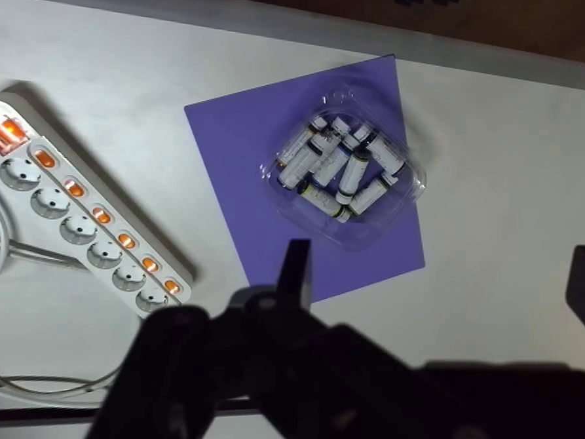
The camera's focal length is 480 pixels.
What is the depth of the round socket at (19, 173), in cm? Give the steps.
Actual span ≈ 3.5 cm
Edge pixels: (19, 158), (19, 190)
Span in the image = 190 − 158 = 32 px
Distance from the camera = focal length × actual span ÷ span in the image = 480 × 3.5 ÷ 32 = 52.5 cm
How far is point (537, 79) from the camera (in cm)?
65.0
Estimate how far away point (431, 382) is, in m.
0.080
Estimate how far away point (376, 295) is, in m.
0.752
